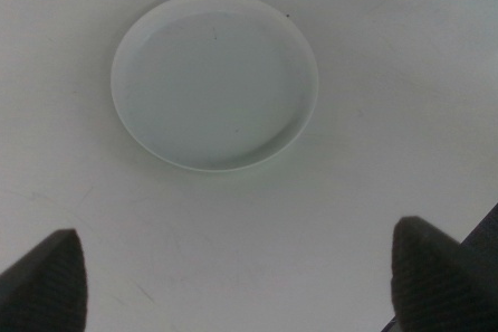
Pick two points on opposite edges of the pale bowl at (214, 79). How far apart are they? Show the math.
Actual span ≈ 18.9 cm
Edge pixels: (111, 81), (317, 81)
Apparent span = 317 - 111 = 206 px
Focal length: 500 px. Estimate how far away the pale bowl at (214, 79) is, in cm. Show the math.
Depth = focal length * actual span / apparent span = 500 * 18.9 / 206 = 45.9 cm
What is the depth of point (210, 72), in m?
0.48
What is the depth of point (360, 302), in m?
0.39
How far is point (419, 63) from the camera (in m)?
0.50
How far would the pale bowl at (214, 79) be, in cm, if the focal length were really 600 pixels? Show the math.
Depth = focal length * actual span / apparent span = 600 * 18.9 / 206 = 55.0 cm
